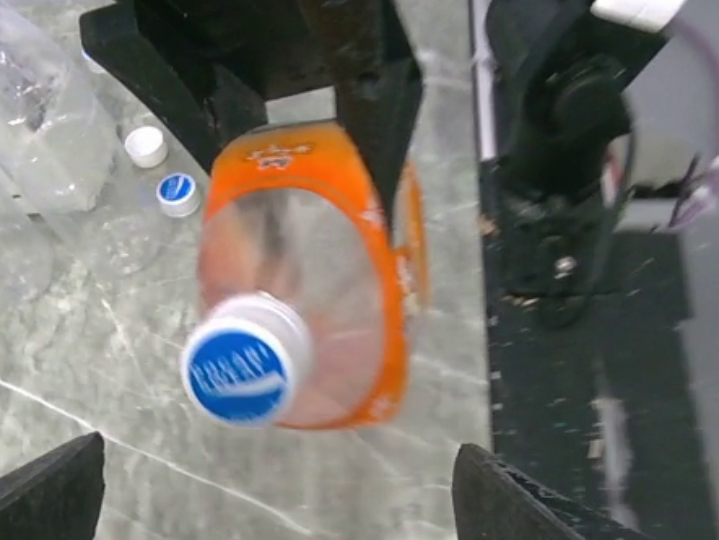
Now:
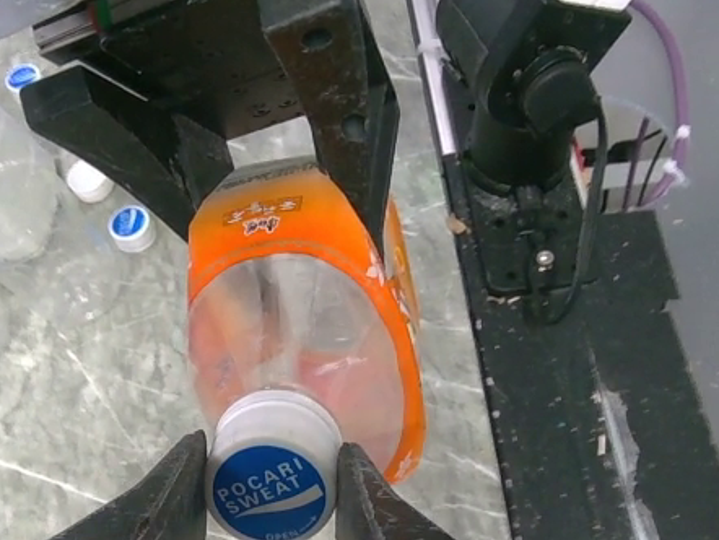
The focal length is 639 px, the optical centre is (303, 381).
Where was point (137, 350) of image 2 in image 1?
[166, 306]
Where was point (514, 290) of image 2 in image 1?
[532, 292]
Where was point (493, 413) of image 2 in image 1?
[495, 406]
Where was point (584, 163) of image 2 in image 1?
[619, 181]
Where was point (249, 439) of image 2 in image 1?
[225, 327]
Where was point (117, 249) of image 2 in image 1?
[162, 212]
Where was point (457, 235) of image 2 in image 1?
[485, 235]
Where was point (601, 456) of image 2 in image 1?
[593, 458]
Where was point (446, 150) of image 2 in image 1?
[485, 155]
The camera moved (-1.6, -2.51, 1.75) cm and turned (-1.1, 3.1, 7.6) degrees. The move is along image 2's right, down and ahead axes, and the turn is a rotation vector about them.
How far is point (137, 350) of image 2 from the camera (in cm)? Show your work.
Match in image 1: (166, 306)
Lens distortion: small
Without the rotation = (166, 306) rotated by (1.1, -3.1, -7.6) degrees = (119, 314)
Shift in y = 314 - 350 = -36 px
Pixels from centre = 314 - 381 = -67 px
Depth = (focal length * move down - pixels from centre * move ahead) / shift = (639 * (-2.51) - (-67) * 1.75) / (-36) = (-1603.89 - (-117.25)) / (-36) = -1486.64 / (-36) = 41.3 cm
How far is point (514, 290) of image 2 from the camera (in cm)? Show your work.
Match in image 1: (532, 292)
Lens distortion: small
Without the rotation = (532, 292) rotated by (1.1, -3.1, -7.6) degrees = (480, 254)
Shift in y = 254 - 290 = -36 px
Pixels from centre = 254 - 381 = -127 px
Depth = (focal length * move down - pixels from centre * move ahead) / shift = (639 * (-2.51) - (-127) * 1.75) / (-36) = (-1603.89 - (-222.25)) / (-36) = -1381.64 / (-36) = 38.4 cm
